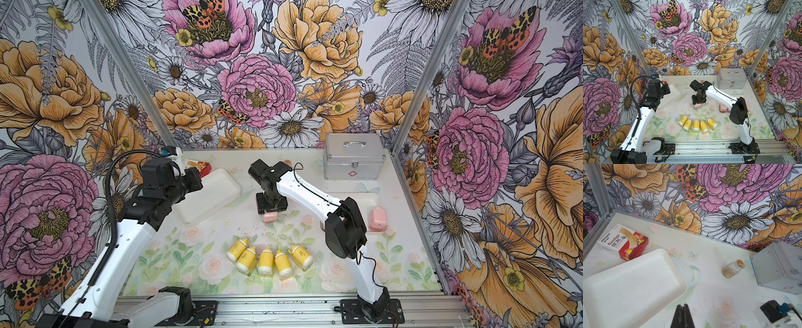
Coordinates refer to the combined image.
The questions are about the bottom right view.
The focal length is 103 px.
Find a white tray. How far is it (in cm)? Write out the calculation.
Position in the image: (628, 290)
Opposite edges: (620, 264), (644, 323)
Size in the image = √((644 − 620)² + (323 − 264)²) = 64 px
Real size ≈ 18.9 cm
Distance from the camera = focal length × real size / size in the image = 103 × 18.9 / 64 = 30.4 cm
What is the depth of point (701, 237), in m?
0.58
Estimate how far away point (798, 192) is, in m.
0.39
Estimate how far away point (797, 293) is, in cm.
54.0
